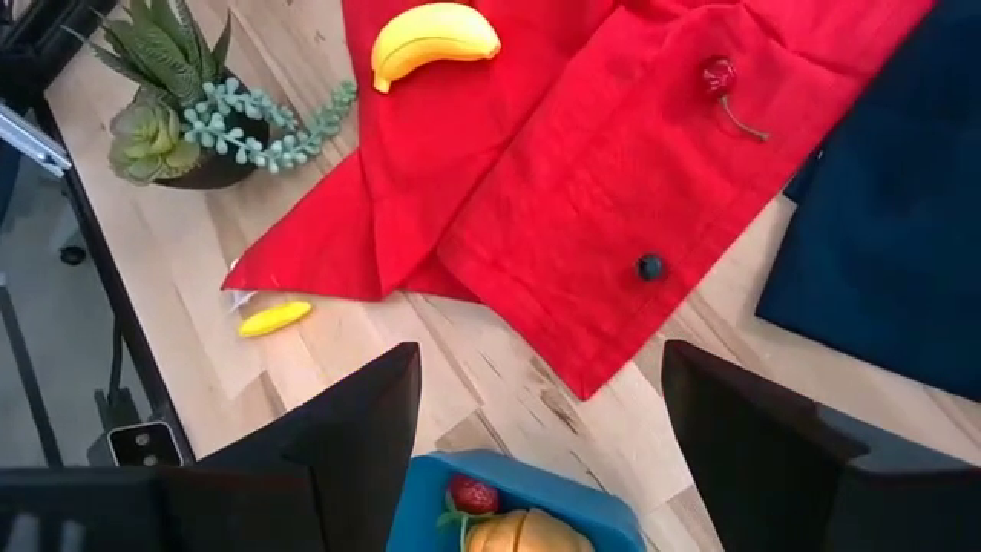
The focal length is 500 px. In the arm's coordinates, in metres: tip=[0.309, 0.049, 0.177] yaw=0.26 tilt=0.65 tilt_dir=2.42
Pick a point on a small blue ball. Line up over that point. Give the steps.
Small blue ball: at (652, 267)
Where the gripper would land: (648, 359)
Offset right in the picture ≈ 0.006 m
Offset up in the picture ≈ 0.050 m
Picture right, in the arm's axes = (cos(yaw), sin(yaw)) = (cos(0.26), sin(0.26)) = (0.966, 0.257)
Picture up, in the arm's axes = (-sin(yaw), cos(yaw)) = (-0.257, 0.966)
Move = offset right × picture right + offset up × picture up = 0.006 × (0.966, 0.257) + 0.050 × (-0.257, 0.966) = (-0.007, 0.050) m
Target = tip + move = (0.309, 0.049) + (-0.007, 0.050) = (0.302, 0.099) m
Length of the move = √((-0.007)² + 0.050²) = 0.050 m
Lined up before moving (within 0.02 m)? 0.050 ≥ 0.02, so no
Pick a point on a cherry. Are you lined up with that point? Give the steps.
Cherry: at (721, 77)
Where the gripper would land: (648, 359)
Offset right in the picture ≈ 0.049 m
Offset up in the picture ≈ 0.152 m
Picture right, in the arm's axes = (cos(yaw), sin(yaw)) = (cos(0.26), sin(0.26)) = (0.966, 0.257)
Picture up, in the arm's axes = (-sin(yaw), cos(yaw)) = (-0.257, 0.966)
Move = offset right × picture right + offset up × picture up = 0.049 × (0.966, 0.257) + 0.152 × (-0.257, 0.966) = (0.008, 0.159) m
Target = tip + move = (0.309, 0.049) + (0.008, 0.159) = (0.317, 0.208) m
Length of the move = √(0.008² + 0.159²) = 0.159 m
Lined up (within 0.02 m)? 0.159 ≥ 0.02, so no
